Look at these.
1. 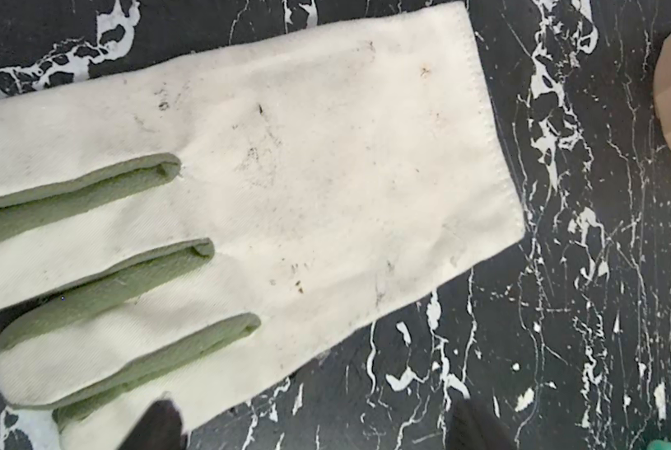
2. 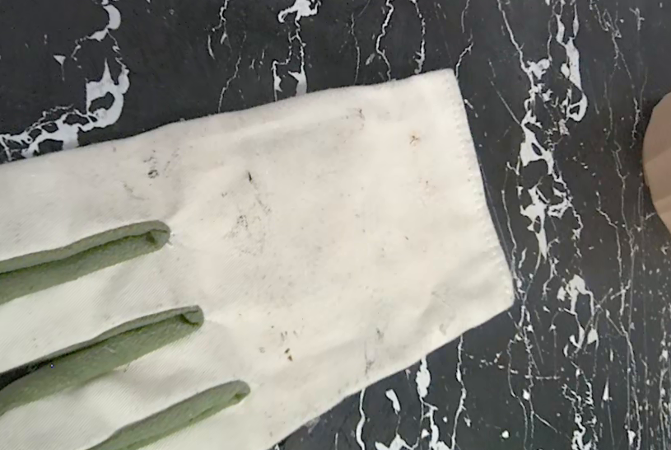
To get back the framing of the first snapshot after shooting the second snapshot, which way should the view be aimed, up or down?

down

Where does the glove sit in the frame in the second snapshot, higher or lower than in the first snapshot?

lower

